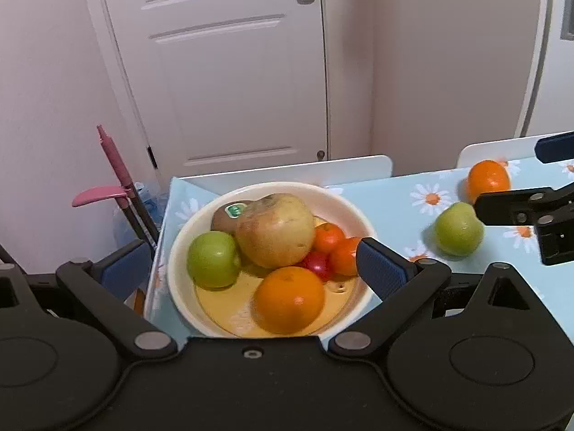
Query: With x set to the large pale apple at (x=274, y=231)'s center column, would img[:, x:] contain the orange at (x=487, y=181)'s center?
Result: Yes.
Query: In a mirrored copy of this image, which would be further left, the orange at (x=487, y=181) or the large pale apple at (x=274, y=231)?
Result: The orange.
